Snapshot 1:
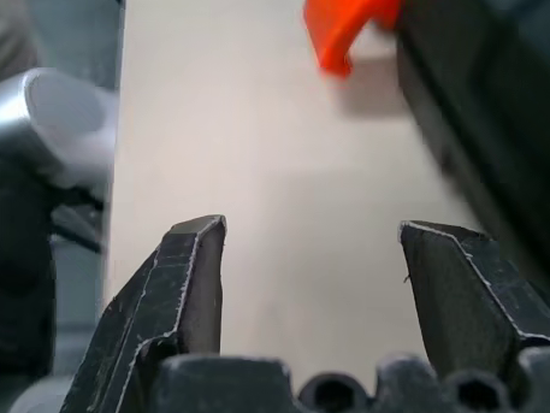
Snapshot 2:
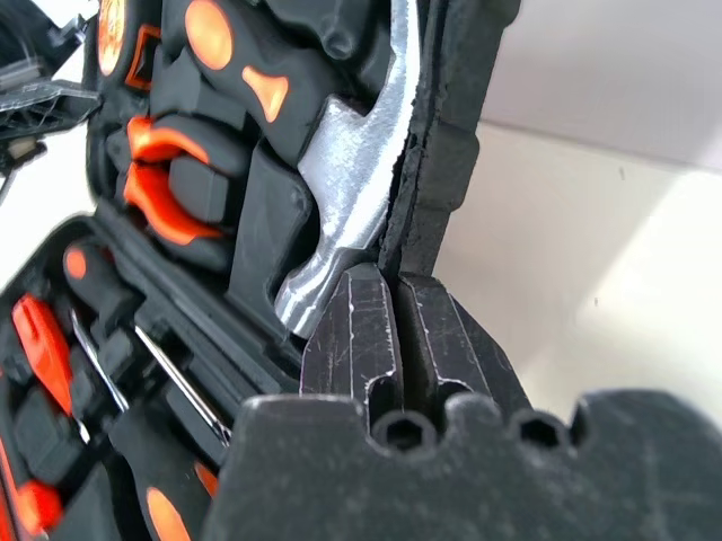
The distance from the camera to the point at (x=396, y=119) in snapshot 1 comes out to 0.16 meters.
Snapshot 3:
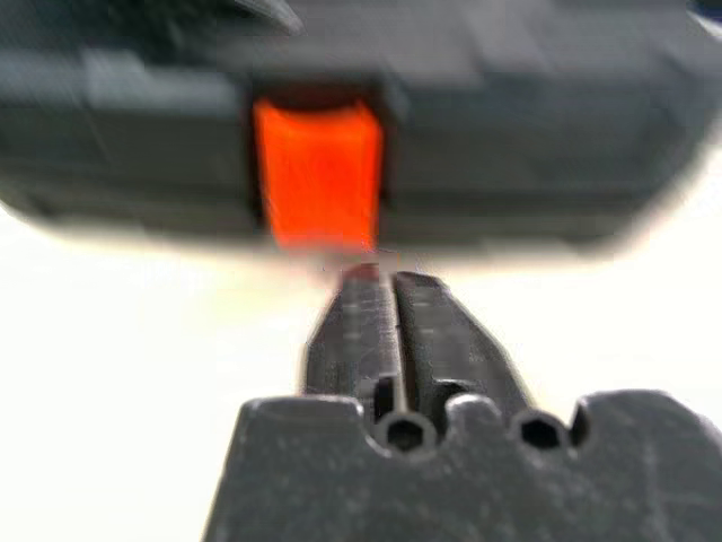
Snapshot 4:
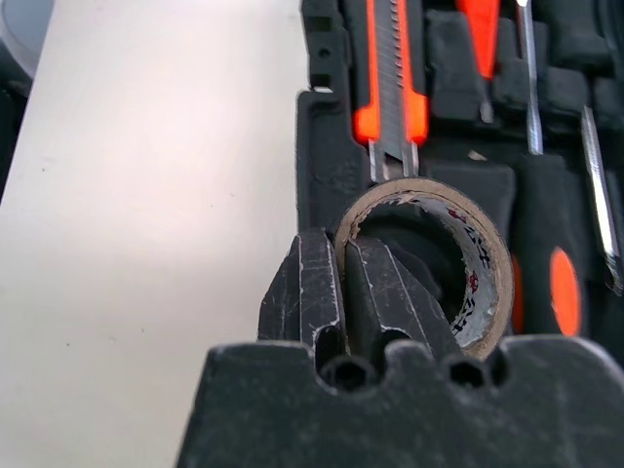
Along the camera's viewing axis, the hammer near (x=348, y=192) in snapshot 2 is 0.10 meters out.
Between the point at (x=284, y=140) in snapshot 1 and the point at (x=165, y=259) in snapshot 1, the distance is 0.09 meters.
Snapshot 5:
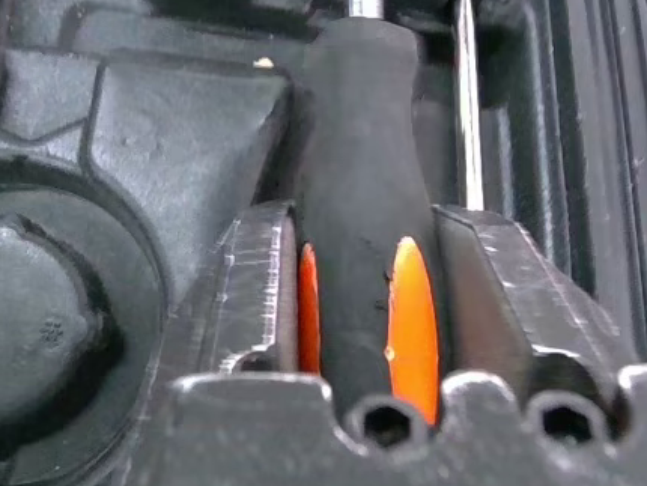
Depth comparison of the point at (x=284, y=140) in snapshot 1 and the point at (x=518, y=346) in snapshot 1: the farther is the point at (x=284, y=140) in snapshot 1.
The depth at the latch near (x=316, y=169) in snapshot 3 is 0.11 meters.
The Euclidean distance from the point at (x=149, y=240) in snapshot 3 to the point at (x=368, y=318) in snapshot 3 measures 0.10 meters.
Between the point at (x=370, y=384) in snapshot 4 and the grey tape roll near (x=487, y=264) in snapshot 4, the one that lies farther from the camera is the grey tape roll near (x=487, y=264) in snapshot 4.
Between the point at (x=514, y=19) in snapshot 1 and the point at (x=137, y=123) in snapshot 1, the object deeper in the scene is the point at (x=137, y=123) in snapshot 1.
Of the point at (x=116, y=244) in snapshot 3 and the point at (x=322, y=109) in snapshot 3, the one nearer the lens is the point at (x=322, y=109) in snapshot 3.
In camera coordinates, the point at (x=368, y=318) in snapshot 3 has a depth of 0.08 meters.
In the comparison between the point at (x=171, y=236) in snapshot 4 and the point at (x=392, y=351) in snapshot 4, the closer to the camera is the point at (x=392, y=351) in snapshot 4.
